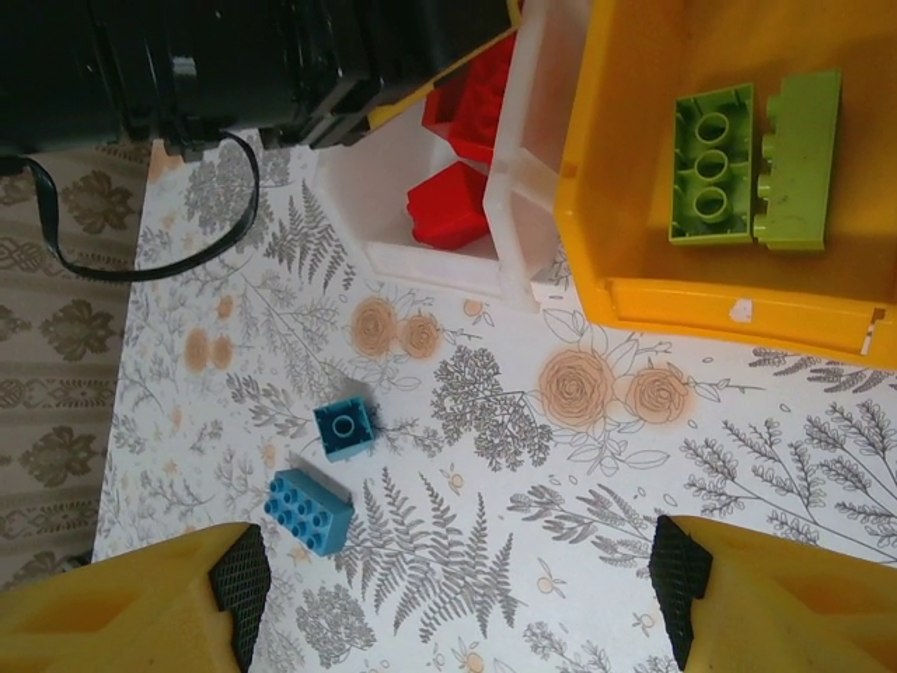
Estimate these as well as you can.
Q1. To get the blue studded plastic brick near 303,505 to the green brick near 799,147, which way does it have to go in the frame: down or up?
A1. Up

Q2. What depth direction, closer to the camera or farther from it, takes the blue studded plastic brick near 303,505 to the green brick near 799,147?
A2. Closer

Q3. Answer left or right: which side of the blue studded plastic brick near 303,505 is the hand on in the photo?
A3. Right

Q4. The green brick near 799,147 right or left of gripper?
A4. Right

